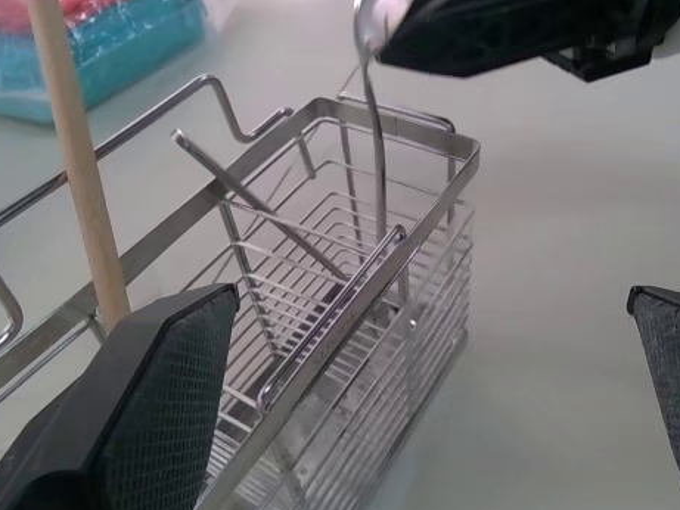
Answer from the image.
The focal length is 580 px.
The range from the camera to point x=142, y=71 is 58.4 cm.
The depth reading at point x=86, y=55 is 52.6 cm.
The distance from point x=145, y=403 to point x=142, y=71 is 57.9 cm.
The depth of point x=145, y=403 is 6.7 cm.
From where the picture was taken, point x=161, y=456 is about 7.0 cm away.
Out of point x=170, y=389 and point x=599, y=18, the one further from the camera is point x=599, y=18.
